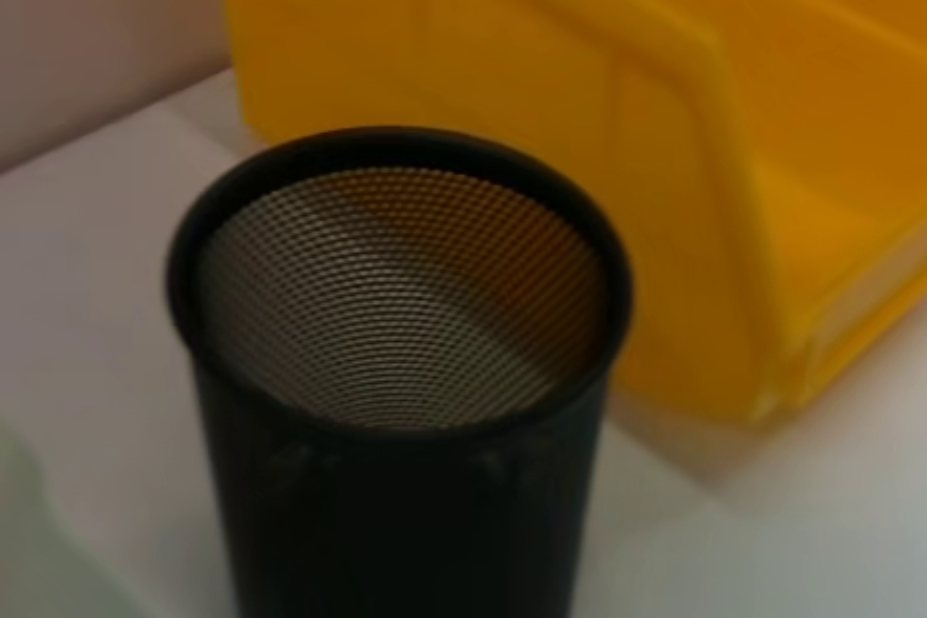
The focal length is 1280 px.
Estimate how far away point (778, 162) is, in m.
0.411
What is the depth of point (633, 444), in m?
0.348
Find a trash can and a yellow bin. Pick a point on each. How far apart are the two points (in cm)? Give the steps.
Trash can: at (398, 299), depth: about 27.9 cm
Yellow bin: at (799, 156), depth: about 40.5 cm
Gap in the image plane: about 13.1 cm
Depth gap = 40.5 - 27.9 = 12.6 cm
Total distance = sqrt(gap in the image plane^2 + depth gap^2) = sqrt(13.1^2 + 12.6^2) = 18.2 cm
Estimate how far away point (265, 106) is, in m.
0.388
